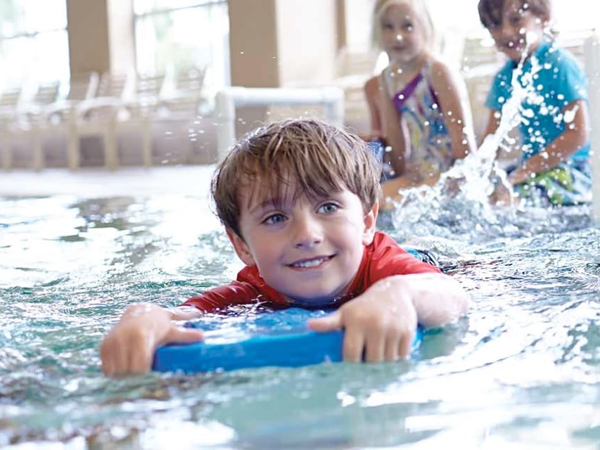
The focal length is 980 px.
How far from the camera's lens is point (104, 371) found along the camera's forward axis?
1171 mm

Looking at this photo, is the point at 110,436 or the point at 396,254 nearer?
the point at 110,436

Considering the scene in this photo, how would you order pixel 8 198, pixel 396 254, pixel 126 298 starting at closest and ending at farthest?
1. pixel 396 254
2. pixel 126 298
3. pixel 8 198

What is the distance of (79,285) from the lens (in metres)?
2.18

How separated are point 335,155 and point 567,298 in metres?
0.43

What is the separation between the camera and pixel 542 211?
2.93 m

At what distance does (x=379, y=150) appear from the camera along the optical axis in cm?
251

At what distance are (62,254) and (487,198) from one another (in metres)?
1.33

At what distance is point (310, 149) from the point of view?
1451 mm

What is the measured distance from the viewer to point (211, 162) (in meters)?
7.59

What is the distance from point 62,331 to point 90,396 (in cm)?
47

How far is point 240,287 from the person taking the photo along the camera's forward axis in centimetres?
161

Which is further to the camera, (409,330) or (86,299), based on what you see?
(86,299)

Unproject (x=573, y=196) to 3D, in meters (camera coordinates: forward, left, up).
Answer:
(3.12, -0.88, 0.09)

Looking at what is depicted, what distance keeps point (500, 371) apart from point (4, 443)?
0.54 m

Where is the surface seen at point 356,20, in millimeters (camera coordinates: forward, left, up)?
(9736, -568, 2038)

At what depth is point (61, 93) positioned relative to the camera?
39.2 feet

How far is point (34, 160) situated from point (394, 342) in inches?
444

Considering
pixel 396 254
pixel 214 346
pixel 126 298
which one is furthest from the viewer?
pixel 126 298

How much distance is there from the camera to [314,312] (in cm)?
138

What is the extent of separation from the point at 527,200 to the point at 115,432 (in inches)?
94.5

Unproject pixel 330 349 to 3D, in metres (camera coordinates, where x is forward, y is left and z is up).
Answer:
(1.14, -0.04, -0.15)

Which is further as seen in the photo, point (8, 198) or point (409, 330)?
point (8, 198)
